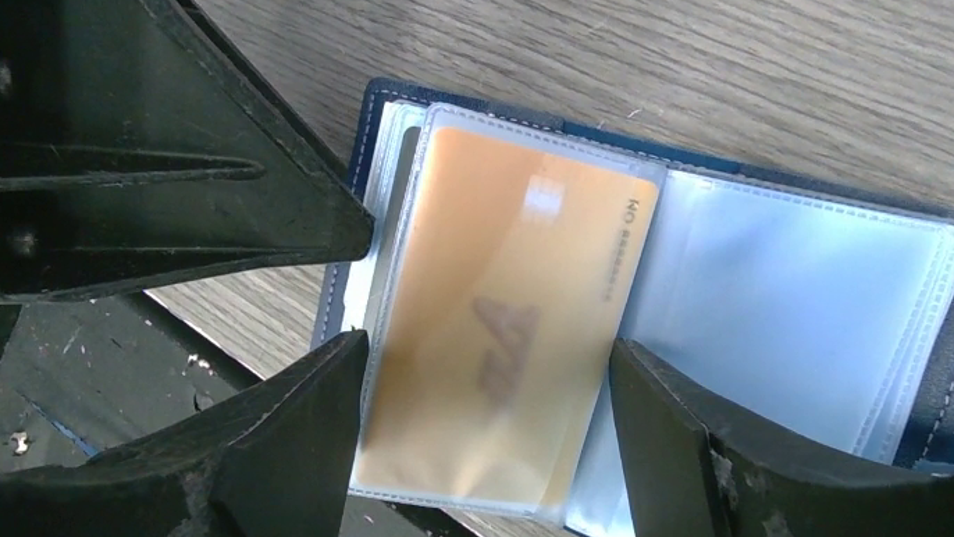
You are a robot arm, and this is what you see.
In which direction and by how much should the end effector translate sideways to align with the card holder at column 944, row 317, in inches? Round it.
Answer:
Right: 4 inches.
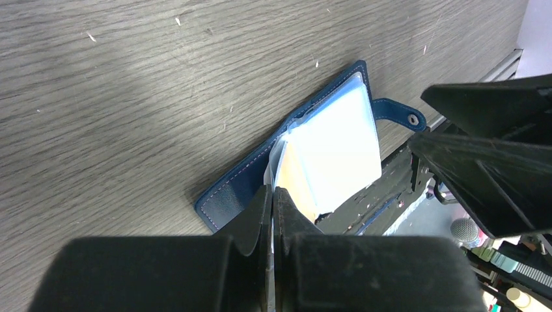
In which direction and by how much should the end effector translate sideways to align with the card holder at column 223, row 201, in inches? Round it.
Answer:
Left: 1 inch.
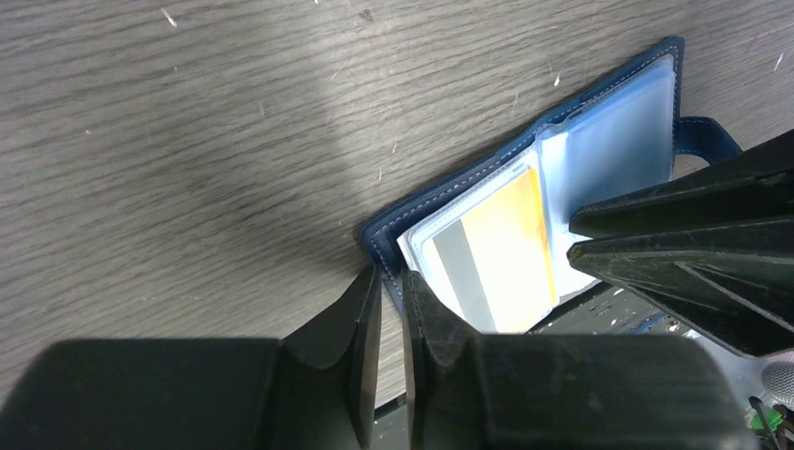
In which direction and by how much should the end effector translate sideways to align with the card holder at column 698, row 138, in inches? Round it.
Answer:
Right: 6 inches.
